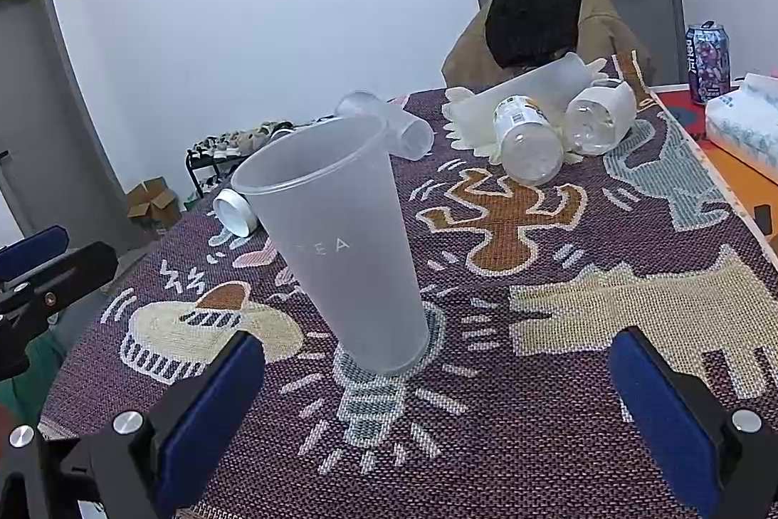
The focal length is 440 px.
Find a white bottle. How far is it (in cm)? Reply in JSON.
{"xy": [532, 152], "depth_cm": 42.1}
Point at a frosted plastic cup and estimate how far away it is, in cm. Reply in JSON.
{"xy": [318, 188], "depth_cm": 18.8}
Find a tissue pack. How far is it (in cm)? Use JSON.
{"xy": [757, 124], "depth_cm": 34.3}
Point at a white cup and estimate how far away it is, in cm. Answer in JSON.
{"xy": [230, 207], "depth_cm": 47.1}
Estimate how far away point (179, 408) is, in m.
0.07
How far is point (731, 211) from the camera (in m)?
0.30
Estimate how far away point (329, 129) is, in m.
0.25
